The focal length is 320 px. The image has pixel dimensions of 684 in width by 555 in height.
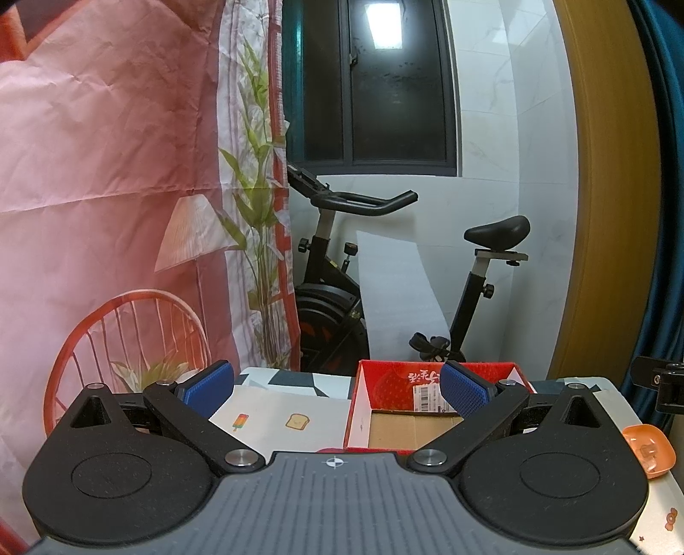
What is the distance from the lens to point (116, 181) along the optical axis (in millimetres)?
361

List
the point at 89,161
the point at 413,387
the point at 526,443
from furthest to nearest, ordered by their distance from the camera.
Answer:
the point at 413,387 > the point at 89,161 > the point at 526,443

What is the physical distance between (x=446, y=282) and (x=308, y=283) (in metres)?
0.62

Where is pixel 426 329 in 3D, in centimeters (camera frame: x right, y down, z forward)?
(33.6, 15.9, 115.3)

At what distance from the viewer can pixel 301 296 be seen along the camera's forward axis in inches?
48.37

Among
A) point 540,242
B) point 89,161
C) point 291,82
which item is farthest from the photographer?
point 291,82

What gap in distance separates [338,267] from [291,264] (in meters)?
0.20

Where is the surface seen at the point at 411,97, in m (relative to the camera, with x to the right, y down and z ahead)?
(0.362, -0.923, 1.330)

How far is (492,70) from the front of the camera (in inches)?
41.83

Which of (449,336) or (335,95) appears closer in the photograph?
(449,336)

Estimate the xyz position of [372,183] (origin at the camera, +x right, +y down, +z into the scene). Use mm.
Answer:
(157, -458, 1357)

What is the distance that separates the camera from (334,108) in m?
1.44

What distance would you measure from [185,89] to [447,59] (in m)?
1.33

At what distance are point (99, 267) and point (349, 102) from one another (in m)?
1.43

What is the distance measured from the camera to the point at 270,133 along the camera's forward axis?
85.3 centimetres

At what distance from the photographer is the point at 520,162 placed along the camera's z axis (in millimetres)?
1150

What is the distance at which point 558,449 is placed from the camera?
52 millimetres

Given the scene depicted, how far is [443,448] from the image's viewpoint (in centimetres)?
6.2

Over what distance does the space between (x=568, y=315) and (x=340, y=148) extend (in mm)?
1241

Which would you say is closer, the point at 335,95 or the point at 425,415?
the point at 425,415

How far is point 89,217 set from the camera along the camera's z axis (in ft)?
1.05

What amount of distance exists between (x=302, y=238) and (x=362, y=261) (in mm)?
293

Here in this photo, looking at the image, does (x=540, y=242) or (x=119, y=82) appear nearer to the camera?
(x=119, y=82)
